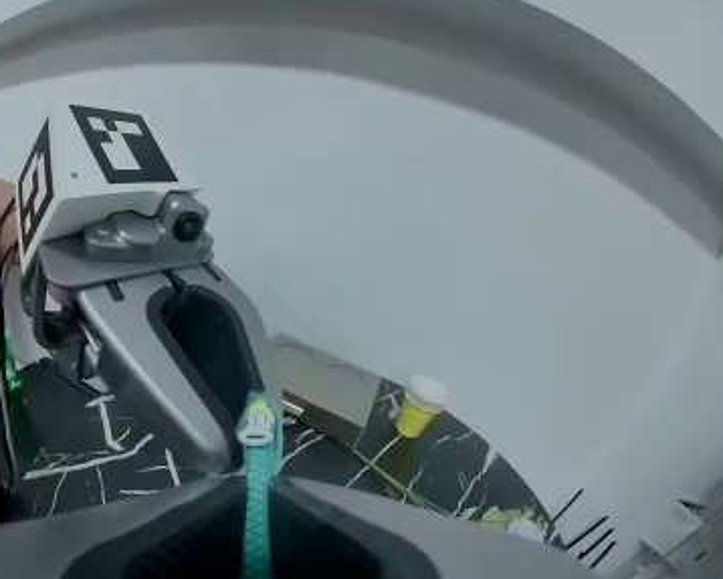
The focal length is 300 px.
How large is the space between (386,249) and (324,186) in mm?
179

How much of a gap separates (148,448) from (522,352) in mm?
764

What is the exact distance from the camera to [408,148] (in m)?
0.61

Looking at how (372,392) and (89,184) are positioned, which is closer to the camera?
(89,184)

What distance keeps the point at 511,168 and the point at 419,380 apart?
45.3 cm

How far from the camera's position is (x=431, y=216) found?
0.64m

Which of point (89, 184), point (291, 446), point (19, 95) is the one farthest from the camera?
point (19, 95)

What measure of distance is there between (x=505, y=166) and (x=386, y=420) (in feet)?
1.80

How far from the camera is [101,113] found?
0.11 m

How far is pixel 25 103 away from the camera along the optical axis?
0.51 metres

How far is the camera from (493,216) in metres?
0.64

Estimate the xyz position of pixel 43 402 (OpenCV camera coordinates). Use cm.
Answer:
(-75.4, 26.3, 44.4)

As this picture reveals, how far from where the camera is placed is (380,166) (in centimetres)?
61.4

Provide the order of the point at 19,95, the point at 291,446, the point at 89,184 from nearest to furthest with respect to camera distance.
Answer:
the point at 89,184
the point at 291,446
the point at 19,95

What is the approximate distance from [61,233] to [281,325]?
2.005ft

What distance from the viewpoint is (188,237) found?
5.67 inches

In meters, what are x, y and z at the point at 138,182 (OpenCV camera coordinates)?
(-0.099, -0.054, 0.114)

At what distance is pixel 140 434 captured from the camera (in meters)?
0.31

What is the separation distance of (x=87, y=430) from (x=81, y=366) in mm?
275

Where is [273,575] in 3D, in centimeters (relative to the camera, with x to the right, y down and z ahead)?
(-2.1, 9.1, 7.0)

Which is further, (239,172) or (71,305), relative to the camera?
(239,172)

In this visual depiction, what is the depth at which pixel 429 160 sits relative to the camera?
24.11 inches

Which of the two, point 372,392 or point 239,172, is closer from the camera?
point 372,392
